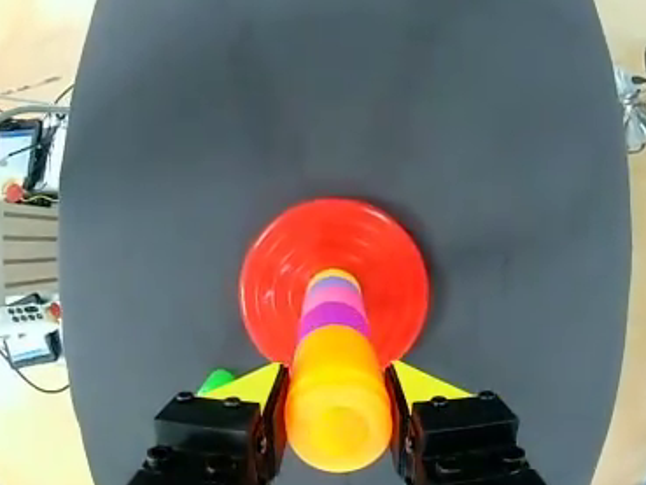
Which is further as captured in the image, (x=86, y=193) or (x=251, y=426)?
(x=86, y=193)

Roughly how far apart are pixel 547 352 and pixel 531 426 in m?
0.089

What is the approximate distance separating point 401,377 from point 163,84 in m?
0.378

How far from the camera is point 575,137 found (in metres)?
0.325

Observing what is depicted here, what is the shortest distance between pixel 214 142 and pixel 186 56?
11.2 centimetres

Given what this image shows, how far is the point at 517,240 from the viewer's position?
0.329 m

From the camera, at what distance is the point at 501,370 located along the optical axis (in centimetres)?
32.9

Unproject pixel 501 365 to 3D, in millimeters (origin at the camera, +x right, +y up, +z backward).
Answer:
(179, -126, -329)

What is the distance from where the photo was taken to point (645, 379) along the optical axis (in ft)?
3.262

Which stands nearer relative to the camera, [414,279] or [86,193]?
[414,279]

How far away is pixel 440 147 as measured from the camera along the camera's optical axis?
1.098 ft

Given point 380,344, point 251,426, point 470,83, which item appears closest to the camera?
point 251,426

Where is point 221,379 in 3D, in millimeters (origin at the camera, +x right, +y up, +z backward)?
(-99, -131, -331)

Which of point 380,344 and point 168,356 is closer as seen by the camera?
point 380,344

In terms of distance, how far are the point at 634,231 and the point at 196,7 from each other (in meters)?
1.472

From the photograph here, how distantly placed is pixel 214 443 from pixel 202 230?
292mm

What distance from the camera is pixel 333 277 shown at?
0.277m

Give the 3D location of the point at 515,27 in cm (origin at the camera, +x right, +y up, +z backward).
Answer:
(21.7, 24.8, -32.9)

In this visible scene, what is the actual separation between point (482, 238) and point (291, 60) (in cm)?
26.0

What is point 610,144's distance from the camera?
12.64 inches

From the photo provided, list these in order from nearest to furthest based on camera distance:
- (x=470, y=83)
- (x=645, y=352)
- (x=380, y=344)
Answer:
(x=380, y=344) → (x=470, y=83) → (x=645, y=352)

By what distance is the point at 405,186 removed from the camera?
0.336 meters

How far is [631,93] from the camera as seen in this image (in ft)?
3.146
